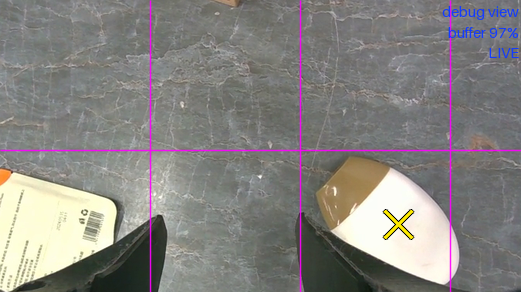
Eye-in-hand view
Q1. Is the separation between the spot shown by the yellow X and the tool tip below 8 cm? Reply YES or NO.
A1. NO

